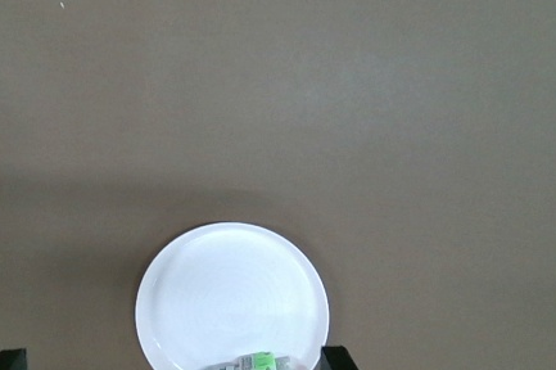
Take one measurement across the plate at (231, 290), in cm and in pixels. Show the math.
Actual span ≈ 18.7 cm
Edge pixels: (135, 316), (328, 316)
Apparent span = 328 - 135 = 193 px
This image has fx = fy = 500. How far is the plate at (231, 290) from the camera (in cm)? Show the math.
Depth = focal length · actual span / apparent span = 500 · 18.7 / 193 = 48.4 cm
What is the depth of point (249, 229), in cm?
47.5
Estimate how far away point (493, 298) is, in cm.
47.4
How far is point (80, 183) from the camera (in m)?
0.491
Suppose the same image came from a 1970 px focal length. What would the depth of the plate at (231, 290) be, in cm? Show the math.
Depth = focal length · actual span / apparent span = 1970 · 18.7 / 193 = 190.9 cm
